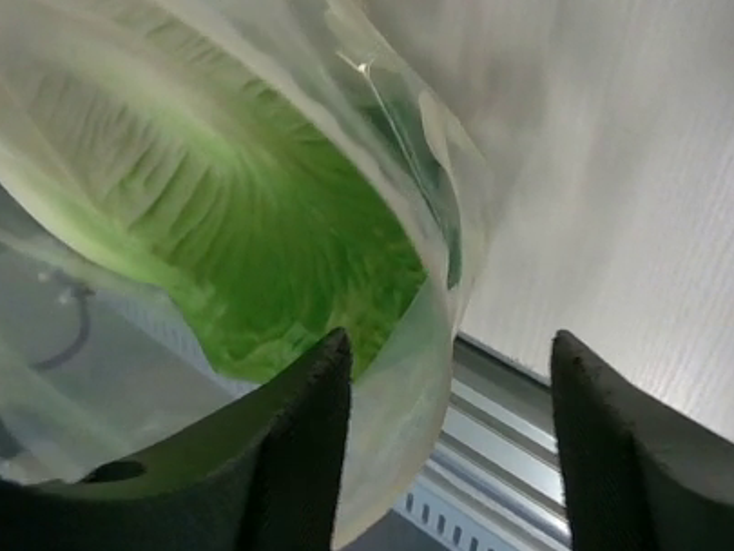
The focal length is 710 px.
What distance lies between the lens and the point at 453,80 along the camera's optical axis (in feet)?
0.926

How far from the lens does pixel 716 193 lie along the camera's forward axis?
0.747 ft

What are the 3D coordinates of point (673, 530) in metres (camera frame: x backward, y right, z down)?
(-0.070, 0.032, 0.027)

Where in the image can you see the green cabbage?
(211, 196)

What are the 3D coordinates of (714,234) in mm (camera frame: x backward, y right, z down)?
(-235, 125, -15)

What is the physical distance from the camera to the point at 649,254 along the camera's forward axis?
25.6 centimetres

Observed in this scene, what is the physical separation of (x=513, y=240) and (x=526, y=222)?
0.040ft

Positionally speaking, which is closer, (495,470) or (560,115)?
(560,115)

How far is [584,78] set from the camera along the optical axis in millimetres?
243

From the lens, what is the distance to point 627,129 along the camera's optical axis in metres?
0.240

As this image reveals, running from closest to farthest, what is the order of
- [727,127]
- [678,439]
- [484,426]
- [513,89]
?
[678,439] → [727,127] → [513,89] → [484,426]

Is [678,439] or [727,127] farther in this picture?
[727,127]

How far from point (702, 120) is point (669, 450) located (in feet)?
0.580

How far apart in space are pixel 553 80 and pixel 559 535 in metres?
0.241

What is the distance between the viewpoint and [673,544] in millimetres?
70

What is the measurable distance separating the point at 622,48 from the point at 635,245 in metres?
0.076

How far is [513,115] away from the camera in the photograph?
0.270 meters

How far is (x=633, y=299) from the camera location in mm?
271
